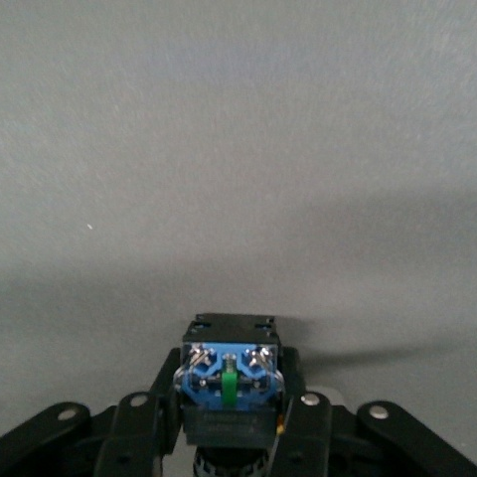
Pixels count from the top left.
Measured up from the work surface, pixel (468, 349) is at 0.0 cm.
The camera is 15.1 cm above the work surface.
